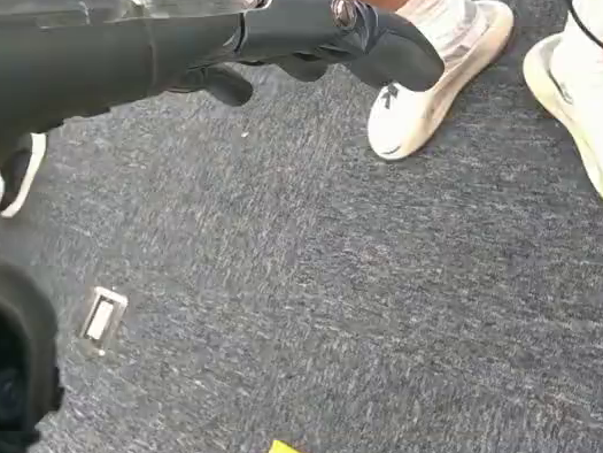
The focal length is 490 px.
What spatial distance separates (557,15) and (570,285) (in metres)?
0.41

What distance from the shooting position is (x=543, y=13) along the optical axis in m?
0.72

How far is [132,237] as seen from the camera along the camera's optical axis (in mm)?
1043

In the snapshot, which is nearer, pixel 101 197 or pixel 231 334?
pixel 231 334

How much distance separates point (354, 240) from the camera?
0.75 metres

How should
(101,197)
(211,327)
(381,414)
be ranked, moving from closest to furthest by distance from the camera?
(381,414) < (211,327) < (101,197)

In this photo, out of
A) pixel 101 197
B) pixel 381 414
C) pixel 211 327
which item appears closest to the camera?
pixel 381 414

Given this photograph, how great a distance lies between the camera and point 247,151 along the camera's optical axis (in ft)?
3.12

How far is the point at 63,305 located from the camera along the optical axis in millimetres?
1087

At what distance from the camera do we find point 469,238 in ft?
2.15

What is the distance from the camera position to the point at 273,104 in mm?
956

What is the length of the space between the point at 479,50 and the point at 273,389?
0.59m

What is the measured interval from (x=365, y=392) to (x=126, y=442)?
0.45 metres

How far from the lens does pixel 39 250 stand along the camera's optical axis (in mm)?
1219

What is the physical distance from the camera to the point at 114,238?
1.08 m

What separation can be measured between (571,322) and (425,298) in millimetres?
179

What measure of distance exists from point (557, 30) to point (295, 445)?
702mm

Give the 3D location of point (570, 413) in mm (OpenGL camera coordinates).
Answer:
(296, -206, -523)

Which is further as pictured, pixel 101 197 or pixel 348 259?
pixel 101 197

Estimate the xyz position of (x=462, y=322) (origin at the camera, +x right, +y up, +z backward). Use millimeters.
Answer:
(207, -123, -621)

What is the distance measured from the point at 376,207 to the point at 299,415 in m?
0.32

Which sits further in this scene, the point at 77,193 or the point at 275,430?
the point at 77,193

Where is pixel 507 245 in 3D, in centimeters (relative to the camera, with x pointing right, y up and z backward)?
(26.7, -2.5, -62.7)
